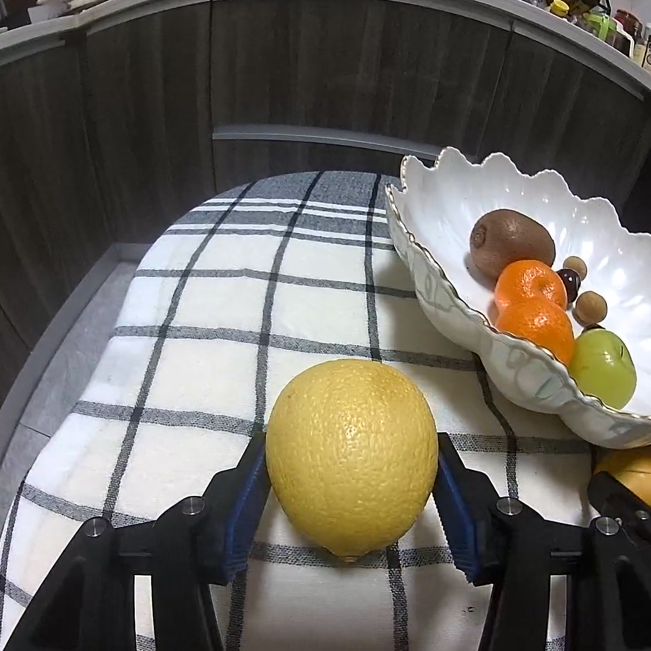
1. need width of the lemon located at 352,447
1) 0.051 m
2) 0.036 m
1
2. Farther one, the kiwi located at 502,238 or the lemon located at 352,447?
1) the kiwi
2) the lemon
1
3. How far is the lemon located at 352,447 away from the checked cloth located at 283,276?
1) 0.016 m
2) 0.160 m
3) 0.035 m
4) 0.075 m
2
